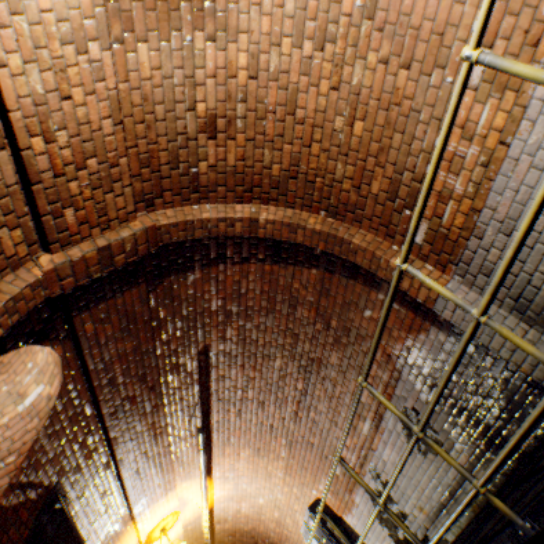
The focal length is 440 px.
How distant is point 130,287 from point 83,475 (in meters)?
3.08

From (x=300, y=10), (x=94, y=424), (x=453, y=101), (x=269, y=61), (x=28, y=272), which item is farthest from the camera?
(x=94, y=424)

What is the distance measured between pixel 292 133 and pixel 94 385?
3.73 metres

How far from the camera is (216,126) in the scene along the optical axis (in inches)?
160

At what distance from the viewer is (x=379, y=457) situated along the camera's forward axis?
6630 millimetres

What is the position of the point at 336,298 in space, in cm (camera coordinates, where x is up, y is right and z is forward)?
(-29, 78, 542)

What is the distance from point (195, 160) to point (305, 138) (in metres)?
1.12

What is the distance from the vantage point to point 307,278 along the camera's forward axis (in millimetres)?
5405

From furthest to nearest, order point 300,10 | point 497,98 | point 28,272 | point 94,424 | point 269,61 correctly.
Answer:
point 94,424 → point 28,272 → point 269,61 → point 300,10 → point 497,98

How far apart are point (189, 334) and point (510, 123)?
4.63 meters

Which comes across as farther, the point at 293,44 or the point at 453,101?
the point at 293,44

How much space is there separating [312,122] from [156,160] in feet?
5.05

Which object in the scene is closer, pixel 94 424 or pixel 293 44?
pixel 293 44

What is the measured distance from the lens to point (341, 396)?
653 centimetres

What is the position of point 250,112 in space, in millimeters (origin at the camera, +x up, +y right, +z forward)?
(1515, -201, 3993)

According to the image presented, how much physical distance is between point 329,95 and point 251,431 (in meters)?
6.30

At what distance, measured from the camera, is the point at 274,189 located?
461 centimetres

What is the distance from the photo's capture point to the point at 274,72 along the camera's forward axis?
371 cm

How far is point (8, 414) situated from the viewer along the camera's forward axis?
5.29 m

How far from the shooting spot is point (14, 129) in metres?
3.11

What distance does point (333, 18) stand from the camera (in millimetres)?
3310

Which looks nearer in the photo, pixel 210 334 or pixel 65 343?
pixel 65 343

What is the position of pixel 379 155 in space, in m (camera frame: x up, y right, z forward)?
(1.09, 0.99, 3.94)
